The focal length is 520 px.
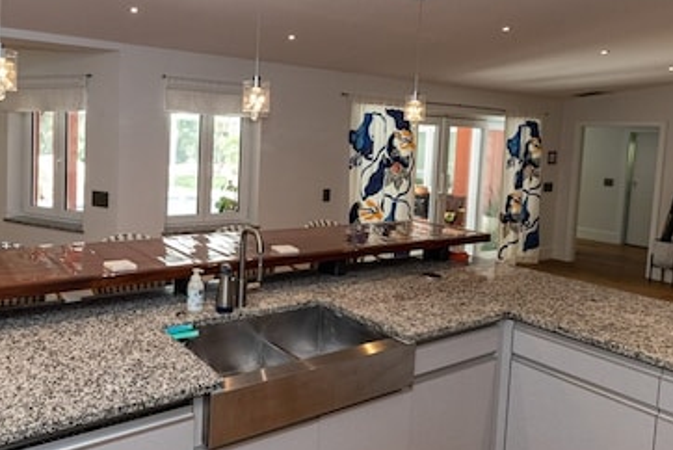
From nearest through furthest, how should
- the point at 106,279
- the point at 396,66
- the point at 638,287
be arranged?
the point at 106,279
the point at 396,66
the point at 638,287

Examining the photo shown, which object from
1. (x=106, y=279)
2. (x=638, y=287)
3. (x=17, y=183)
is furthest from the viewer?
(x=638, y=287)

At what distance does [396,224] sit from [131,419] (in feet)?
7.99

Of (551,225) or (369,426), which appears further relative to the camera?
(551,225)

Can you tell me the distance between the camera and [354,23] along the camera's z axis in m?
3.40

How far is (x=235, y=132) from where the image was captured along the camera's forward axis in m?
4.53

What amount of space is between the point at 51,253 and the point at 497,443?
2123mm

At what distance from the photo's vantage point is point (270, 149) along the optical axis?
15.2 feet

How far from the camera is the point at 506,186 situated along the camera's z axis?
7.30 m

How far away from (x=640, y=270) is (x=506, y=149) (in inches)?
94.0

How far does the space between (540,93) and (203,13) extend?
568cm

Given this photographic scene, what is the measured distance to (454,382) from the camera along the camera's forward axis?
2.29 meters

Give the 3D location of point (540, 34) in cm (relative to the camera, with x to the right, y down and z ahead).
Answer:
(145, -142, 401)

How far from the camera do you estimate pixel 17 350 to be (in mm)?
1528

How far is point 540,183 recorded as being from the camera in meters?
7.66

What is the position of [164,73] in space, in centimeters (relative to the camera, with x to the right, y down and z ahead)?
(-137, -121, 385)

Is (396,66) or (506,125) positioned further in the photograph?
(506,125)

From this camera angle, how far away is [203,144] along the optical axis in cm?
433

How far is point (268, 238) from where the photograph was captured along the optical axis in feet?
9.12

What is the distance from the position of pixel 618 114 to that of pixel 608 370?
20.6ft

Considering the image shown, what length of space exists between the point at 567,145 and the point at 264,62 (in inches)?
206

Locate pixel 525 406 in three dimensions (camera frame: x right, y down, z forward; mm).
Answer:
(753, 741, 2447)
